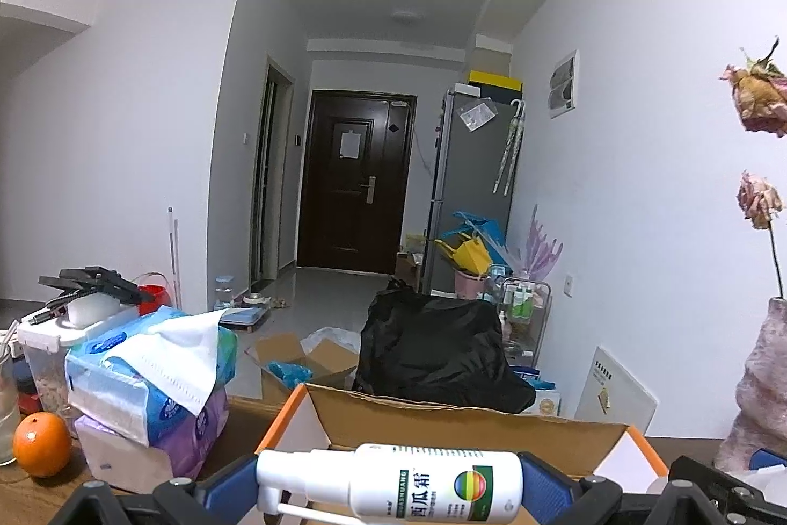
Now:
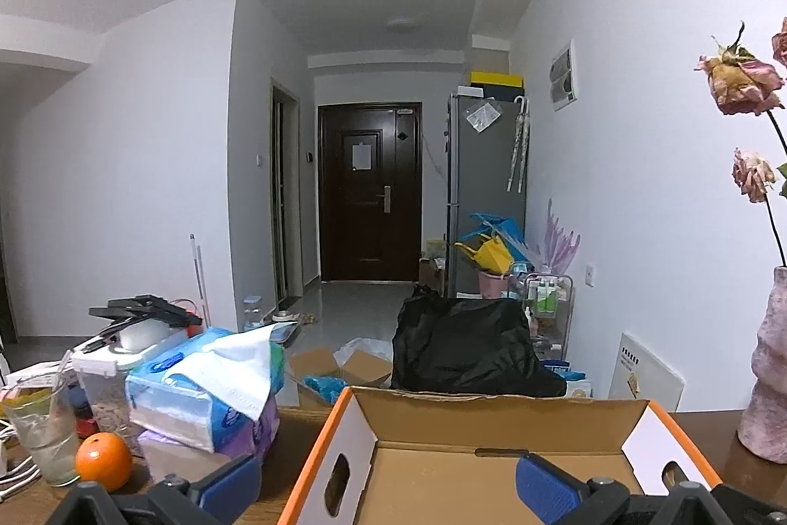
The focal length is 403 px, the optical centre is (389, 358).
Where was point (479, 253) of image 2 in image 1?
[458, 252]
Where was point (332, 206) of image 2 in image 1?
[314, 191]
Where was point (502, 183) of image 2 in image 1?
[488, 184]
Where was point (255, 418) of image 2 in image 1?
[196, 411]
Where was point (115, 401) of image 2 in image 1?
[58, 378]
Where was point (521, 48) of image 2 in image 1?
[524, 52]
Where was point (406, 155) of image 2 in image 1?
[395, 147]
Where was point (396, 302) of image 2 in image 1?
[369, 294]
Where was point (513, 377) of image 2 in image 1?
[481, 381]
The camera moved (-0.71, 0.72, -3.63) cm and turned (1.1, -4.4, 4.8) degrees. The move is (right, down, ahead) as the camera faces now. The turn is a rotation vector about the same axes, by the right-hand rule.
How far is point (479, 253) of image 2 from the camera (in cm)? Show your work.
Match in image 1: (458, 252)
Lens distortion: small
Corrected for the turn = (458, 252) rotated by (-1.1, 4.4, -4.8) degrees = (481, 252)
Shift in x = 481 - 479 = 2 px, too small to triangulate
Depth ≈ 252.4 cm
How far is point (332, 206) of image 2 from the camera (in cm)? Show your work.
Match in image 1: (314, 191)
Lens distortion: too large to triangulate
Depth ≈ 438.9 cm
